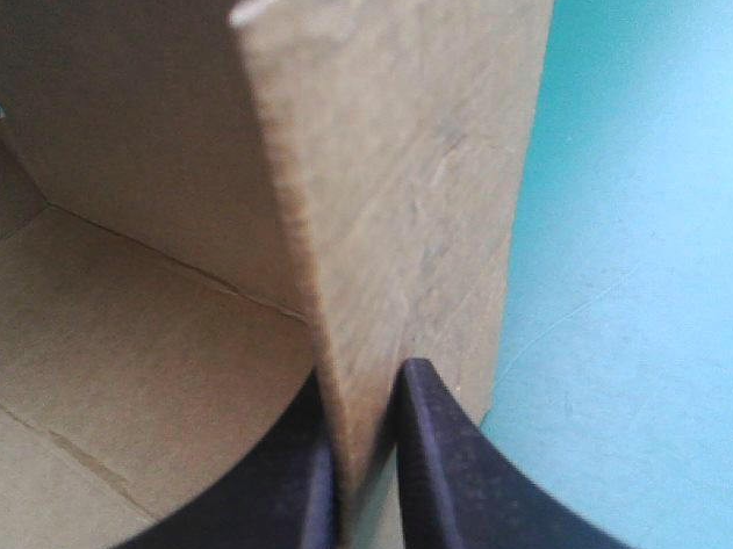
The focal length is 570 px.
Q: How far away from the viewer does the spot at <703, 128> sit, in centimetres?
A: Around 28.3 cm.
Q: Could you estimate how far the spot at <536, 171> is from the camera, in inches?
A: Somewhere near 11.4 in.
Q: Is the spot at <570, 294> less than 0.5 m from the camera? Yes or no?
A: yes
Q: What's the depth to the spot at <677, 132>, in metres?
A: Its depth is about 0.284 m.
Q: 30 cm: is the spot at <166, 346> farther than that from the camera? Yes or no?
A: no
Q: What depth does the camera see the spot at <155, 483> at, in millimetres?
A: I'd say 221 mm.
